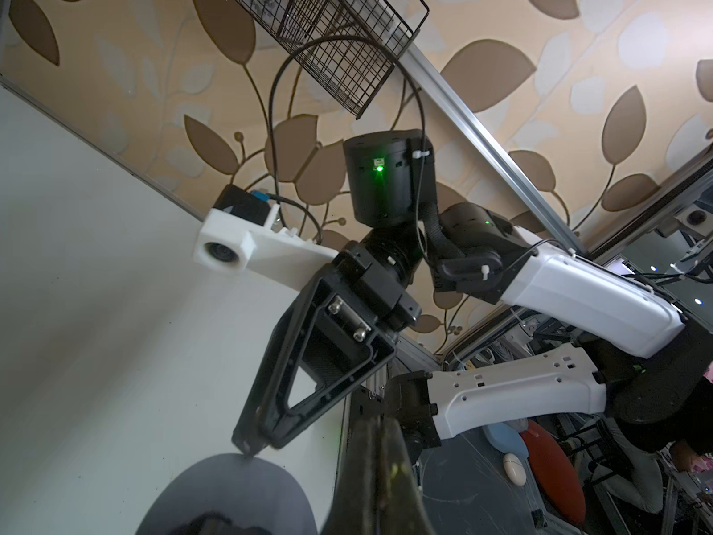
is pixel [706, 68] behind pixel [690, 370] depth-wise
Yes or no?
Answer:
Yes.
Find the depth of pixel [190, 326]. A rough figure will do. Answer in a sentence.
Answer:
Pixel [190, 326] appears at a camera distance of 408 mm.
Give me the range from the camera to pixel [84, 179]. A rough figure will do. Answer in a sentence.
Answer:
Relative to the camera, pixel [84, 179] sits at a depth of 448 mm.
